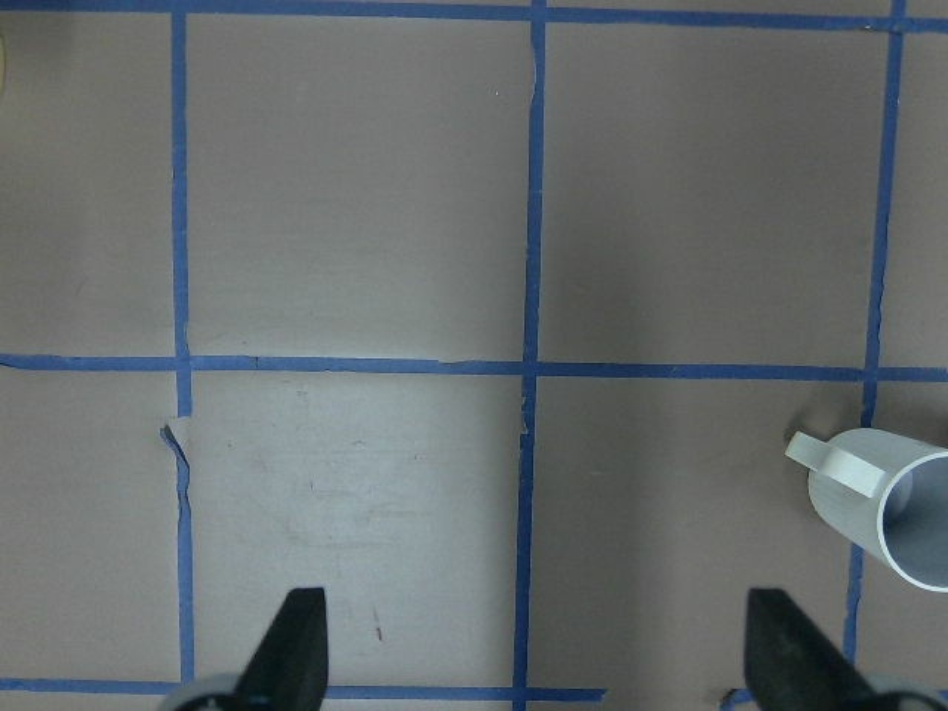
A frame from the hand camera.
[INFO] left or right from the jaws to the cup: right
[INFO] the cup forward separation from the gripper tips along the approach axis (inches): 9.5
